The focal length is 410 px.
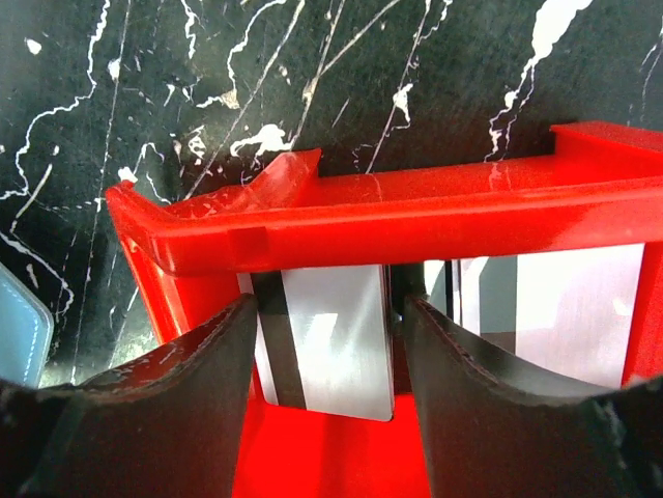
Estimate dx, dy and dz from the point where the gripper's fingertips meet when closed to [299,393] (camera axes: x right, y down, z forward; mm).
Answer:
(-13, 38, 17)

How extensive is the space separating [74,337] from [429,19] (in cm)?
19.0

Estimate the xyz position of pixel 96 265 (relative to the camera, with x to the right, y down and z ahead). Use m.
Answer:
(-0.097, 0.005, 0.164)

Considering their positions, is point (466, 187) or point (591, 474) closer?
point (591, 474)

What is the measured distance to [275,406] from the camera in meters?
0.171

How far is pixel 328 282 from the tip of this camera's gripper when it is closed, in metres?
0.011

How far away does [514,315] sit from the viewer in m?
0.149

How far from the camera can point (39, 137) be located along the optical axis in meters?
0.145

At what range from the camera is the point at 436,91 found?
0.132m

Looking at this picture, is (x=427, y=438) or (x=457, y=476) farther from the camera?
(x=427, y=438)

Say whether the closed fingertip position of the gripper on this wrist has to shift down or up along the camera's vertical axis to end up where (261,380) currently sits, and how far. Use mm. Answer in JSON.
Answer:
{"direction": "down", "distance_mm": 33}

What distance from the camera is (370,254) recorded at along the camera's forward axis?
75 millimetres

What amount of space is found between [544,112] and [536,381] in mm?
99

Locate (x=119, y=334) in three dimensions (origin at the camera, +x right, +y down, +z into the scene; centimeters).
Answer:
(-9.5, 3.6, 17.7)

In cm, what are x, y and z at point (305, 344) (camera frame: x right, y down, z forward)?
(-1.2, 3.5, 15.7)

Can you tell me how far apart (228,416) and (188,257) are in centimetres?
5.4

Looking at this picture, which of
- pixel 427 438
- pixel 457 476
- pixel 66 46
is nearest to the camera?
pixel 457 476

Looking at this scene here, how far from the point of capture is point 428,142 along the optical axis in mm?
139

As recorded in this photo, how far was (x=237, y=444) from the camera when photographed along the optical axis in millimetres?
118

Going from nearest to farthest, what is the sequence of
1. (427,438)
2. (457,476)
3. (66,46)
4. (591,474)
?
(591,474) < (457,476) < (427,438) < (66,46)

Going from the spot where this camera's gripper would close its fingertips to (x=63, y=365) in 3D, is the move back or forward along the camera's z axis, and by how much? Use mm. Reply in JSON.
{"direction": "forward", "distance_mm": 36}

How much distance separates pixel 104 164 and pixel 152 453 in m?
0.119

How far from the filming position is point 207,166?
14.6cm

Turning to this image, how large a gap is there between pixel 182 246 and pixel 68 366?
0.511 feet

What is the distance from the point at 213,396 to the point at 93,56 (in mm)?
118

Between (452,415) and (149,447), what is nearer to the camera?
(149,447)

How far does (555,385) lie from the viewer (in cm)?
6.8
